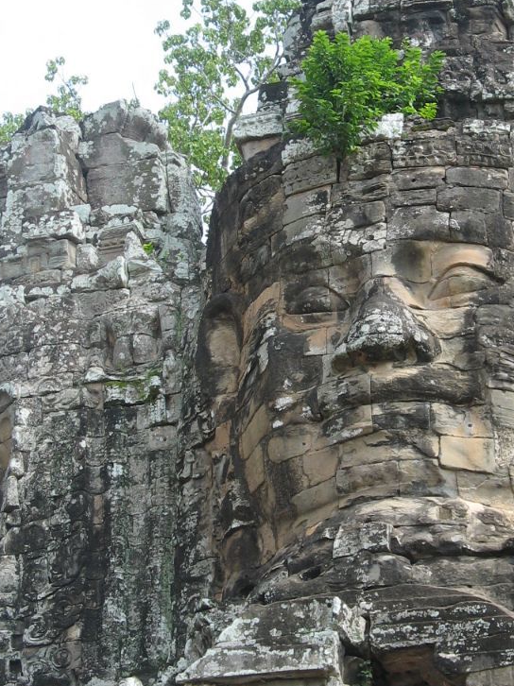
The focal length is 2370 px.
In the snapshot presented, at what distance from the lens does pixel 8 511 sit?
22.3 m

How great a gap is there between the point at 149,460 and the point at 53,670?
221cm

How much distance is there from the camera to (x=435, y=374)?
19.4 m

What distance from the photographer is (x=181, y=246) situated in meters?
24.0

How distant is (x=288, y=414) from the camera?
19.9m

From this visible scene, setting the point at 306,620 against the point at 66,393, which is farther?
the point at 66,393

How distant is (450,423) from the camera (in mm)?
19306

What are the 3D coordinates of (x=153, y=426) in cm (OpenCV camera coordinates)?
(-98, 79, 2261)

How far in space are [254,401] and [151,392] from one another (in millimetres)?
2458

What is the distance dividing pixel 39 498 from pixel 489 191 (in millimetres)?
5284

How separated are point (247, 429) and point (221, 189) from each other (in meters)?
2.70

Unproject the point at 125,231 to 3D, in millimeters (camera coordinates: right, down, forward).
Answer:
(-1321, -1113, 23796)

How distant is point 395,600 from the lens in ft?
59.2

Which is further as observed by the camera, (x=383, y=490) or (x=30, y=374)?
(x=30, y=374)

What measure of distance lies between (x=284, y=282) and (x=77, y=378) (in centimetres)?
316

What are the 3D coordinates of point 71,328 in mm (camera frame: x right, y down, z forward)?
(-1815, -144, 23266)

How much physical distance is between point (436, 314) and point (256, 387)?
5.66 ft

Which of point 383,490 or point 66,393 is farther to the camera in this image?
point 66,393

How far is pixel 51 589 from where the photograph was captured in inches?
864

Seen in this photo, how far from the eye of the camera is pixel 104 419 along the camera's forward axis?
74.7 feet

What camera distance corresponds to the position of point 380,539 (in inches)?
730
